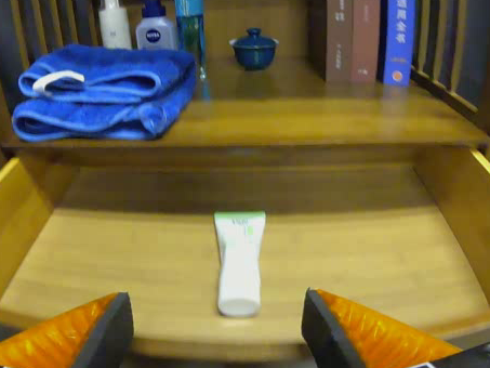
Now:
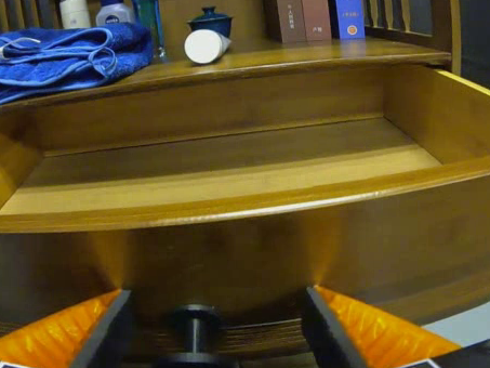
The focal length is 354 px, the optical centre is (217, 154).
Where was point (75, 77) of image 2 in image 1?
[121, 126]
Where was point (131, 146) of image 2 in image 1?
[167, 173]
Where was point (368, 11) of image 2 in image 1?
[417, 56]
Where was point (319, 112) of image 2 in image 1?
[351, 158]
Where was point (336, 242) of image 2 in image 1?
hidden
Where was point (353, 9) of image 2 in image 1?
[402, 54]
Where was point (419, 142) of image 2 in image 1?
[439, 205]
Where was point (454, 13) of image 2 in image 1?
out of view
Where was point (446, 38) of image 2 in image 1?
[488, 119]
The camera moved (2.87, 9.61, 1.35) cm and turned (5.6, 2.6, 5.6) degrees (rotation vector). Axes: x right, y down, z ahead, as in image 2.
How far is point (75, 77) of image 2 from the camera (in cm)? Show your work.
Match in image 1: (121, 126)
Lens distortion: too large to triangulate
Depth ≈ 31.7 cm
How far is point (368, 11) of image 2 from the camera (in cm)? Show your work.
Match in image 1: (417, 56)
Lens distortion: too large to triangulate
Depth ≈ 45.0 cm
